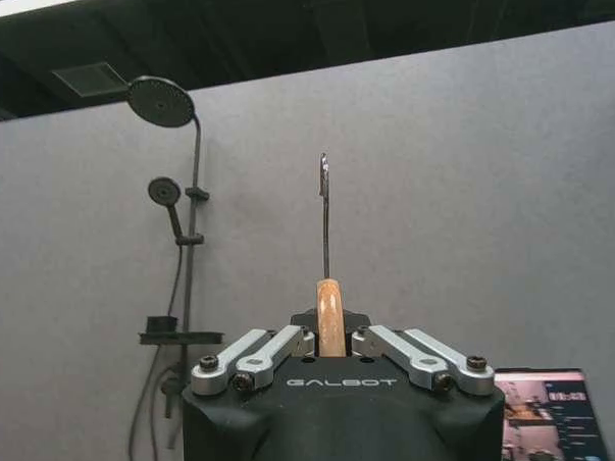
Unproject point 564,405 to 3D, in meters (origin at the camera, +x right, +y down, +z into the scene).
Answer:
(0.660, 0.450, 1.013)

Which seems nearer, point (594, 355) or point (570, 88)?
point (594, 355)

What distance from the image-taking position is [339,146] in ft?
5.090

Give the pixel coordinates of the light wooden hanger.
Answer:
[329, 317]

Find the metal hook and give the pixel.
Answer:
[325,218]

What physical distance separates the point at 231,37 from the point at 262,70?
0.498 m

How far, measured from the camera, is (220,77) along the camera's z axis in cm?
418.8

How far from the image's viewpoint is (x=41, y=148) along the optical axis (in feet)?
6.244

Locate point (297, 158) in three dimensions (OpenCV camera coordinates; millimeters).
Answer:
(-41, -285, 1579)

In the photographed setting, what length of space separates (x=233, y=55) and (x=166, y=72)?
28.00 inches

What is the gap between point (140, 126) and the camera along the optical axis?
1800mm

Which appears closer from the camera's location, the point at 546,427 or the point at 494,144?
the point at 546,427

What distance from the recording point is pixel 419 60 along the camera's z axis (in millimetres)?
1540

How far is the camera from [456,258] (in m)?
1.344

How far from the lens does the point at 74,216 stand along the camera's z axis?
1.749 metres

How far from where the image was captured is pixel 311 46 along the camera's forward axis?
12.521 ft

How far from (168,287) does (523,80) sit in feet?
5.085

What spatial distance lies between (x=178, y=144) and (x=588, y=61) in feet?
5.304
